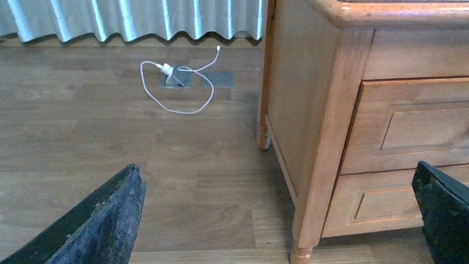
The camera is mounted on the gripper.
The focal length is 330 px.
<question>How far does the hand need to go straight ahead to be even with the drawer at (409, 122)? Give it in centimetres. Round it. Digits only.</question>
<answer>29</answer>
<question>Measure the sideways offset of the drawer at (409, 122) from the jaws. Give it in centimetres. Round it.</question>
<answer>21 right</answer>
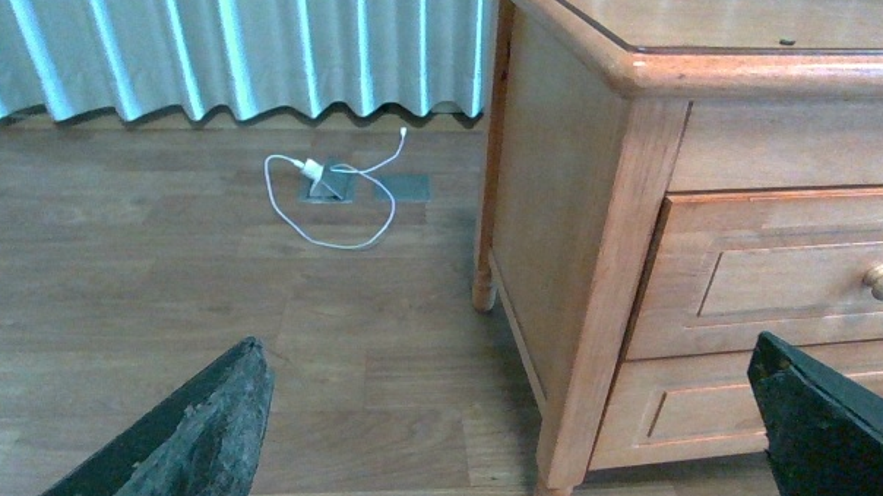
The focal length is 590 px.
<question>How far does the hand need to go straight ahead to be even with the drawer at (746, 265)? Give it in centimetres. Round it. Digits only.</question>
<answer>29</answer>
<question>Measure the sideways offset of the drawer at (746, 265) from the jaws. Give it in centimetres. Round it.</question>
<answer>22 right</answer>
